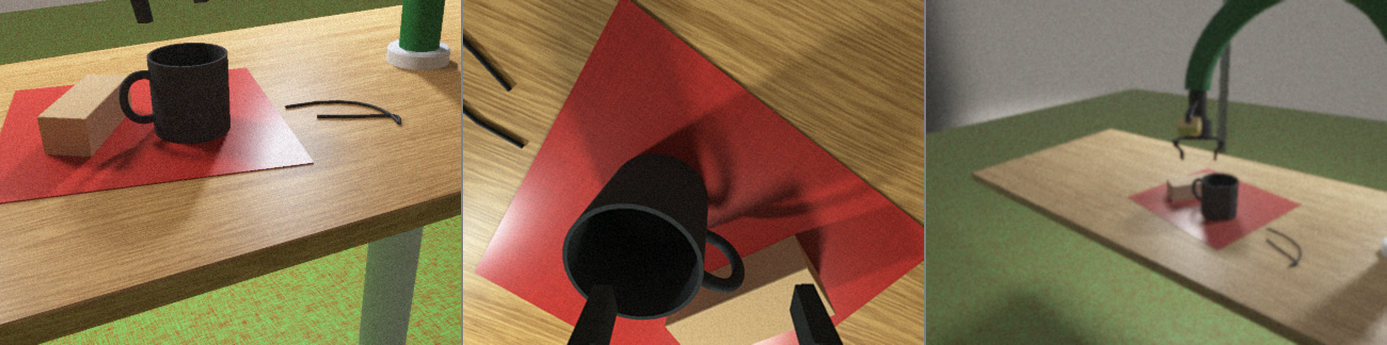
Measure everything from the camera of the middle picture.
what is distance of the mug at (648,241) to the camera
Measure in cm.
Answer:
Close to 28.6 centimeters.
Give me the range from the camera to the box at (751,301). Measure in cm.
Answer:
Looks like 25.1 centimeters.
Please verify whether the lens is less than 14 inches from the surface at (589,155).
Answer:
Yes.
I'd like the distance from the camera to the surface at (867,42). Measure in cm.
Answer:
Approximately 21.5 centimeters.
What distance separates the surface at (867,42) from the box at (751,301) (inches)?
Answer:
I get 8.4 inches.
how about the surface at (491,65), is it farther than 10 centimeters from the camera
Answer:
Yes.
